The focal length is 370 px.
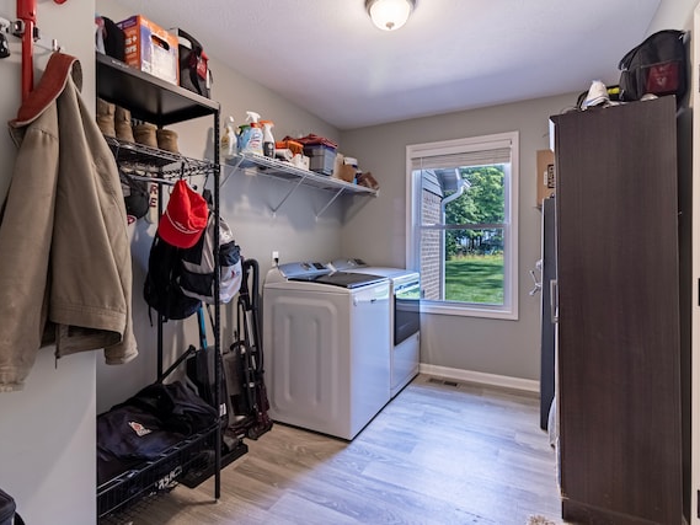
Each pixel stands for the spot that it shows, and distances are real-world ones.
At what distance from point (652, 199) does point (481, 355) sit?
2.08m

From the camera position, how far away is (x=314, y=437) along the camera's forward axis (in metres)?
2.35

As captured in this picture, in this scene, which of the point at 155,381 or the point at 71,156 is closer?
the point at 71,156

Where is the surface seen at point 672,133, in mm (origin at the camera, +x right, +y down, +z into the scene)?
(1263, -506, 1453)

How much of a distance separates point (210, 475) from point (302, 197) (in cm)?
211

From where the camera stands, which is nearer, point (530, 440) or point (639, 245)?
point (639, 245)

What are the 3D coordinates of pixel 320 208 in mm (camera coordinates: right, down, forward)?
(-275, -502, 3418)

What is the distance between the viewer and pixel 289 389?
8.07 feet

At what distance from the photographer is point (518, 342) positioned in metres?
3.13

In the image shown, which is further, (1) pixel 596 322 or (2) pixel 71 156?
(1) pixel 596 322

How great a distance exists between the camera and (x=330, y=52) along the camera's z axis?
2.28 meters

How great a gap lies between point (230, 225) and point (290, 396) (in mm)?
1215

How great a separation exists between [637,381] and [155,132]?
90.5 inches

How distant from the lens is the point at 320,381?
2344 mm

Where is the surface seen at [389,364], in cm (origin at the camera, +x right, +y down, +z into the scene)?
(30, 77, 277)

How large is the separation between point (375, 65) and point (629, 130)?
1.55 metres

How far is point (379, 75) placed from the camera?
2584 mm

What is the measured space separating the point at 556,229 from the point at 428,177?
6.53ft

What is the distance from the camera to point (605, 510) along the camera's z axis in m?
1.56

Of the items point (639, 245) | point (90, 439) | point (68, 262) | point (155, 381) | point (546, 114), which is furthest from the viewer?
point (546, 114)

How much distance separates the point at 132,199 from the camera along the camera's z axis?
1.68m

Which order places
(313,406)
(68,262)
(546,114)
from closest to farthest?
(68,262)
(313,406)
(546,114)

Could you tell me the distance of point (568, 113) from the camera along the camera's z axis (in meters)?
1.63
